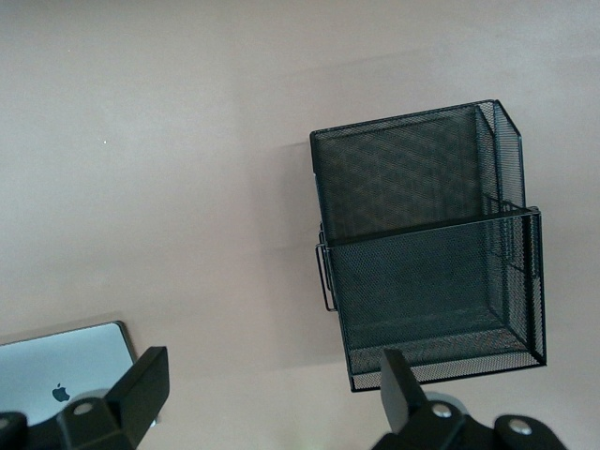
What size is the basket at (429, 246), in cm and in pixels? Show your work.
Real size ≈ 36.9 cm
Edge pixels: (409, 114), (451, 378)
Size in pixels = sqrt((451 - 409)^2 + (378 - 114)^2) = 267 px
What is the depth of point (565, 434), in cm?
64.0
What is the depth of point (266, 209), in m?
0.572
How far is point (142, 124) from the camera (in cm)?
54.9
